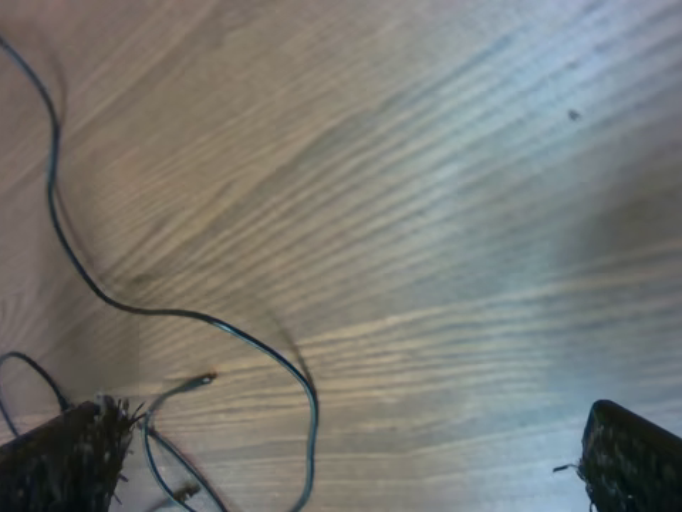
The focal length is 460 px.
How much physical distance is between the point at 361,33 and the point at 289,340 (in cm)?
20.3

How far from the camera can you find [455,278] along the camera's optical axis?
0.260 m

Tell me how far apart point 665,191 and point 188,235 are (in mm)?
300

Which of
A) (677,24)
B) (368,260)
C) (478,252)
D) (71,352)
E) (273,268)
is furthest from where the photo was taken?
(71,352)

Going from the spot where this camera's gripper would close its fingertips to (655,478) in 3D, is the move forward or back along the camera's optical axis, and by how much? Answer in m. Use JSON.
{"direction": "back", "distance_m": 0.024}

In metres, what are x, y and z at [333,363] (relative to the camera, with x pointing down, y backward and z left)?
(0.073, -0.314, 0.005)

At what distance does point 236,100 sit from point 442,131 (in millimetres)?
138

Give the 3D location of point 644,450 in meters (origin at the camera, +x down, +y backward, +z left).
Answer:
(0.032, -0.073, -0.050)

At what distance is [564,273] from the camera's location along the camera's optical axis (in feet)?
0.761

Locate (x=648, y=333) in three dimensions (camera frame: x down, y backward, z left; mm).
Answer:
(39, -220, -153)

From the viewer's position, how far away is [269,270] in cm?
32.1

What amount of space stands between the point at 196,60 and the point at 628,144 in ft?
0.856

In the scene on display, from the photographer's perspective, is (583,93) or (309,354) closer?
(583,93)

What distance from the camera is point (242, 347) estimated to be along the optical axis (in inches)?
13.78

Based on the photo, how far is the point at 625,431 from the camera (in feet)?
0.256

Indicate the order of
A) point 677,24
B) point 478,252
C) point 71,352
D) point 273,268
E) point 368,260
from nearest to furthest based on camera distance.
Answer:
point 677,24 < point 478,252 < point 368,260 < point 273,268 < point 71,352

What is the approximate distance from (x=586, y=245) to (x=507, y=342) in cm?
6.8

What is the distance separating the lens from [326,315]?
1.008 ft

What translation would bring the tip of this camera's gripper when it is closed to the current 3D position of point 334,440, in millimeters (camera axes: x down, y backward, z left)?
(97, -236, 9)

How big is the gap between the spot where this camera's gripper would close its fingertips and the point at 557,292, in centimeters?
17.9

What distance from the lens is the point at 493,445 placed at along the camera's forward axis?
0.274 meters

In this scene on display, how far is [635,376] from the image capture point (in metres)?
0.228

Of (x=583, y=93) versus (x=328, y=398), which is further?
(x=328, y=398)

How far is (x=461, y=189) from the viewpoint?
0.247 meters

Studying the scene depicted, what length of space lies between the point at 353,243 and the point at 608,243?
14.0 cm

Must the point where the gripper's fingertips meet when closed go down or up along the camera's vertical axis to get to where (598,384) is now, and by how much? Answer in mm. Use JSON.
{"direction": "down", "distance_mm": 34}

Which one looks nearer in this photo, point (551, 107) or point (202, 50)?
point (551, 107)
